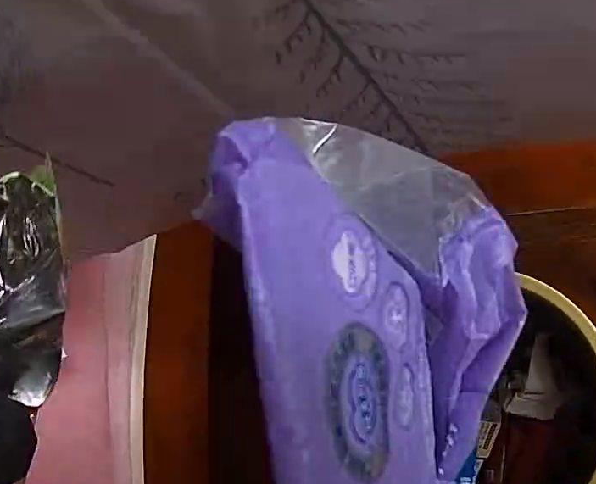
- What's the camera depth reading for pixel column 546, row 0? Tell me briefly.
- Seen from the camera, pixel column 546, row 0 lies at a depth of 100 millimeters.
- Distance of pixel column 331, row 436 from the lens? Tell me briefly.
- The estimated depth of pixel column 331, row 436 from the camera is 65 millimeters.
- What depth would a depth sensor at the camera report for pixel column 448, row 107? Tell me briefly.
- In camera coordinates, pixel column 448, row 107 has a depth of 144 millimeters.
